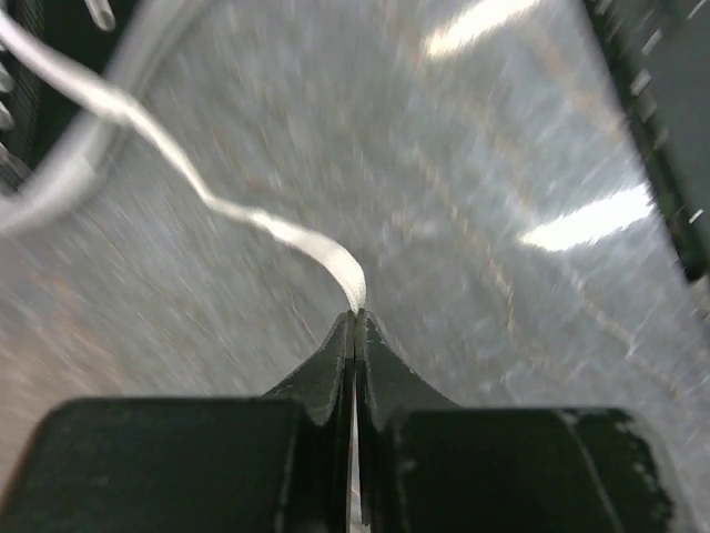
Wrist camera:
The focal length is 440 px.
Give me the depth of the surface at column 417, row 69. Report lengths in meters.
0.177m
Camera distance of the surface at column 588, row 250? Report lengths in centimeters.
17.6cm
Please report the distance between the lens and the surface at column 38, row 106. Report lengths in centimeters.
18.8cm
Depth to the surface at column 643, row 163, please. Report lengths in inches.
6.5in
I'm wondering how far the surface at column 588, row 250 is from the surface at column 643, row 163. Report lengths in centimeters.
3.8cm
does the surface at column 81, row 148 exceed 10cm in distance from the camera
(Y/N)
Y
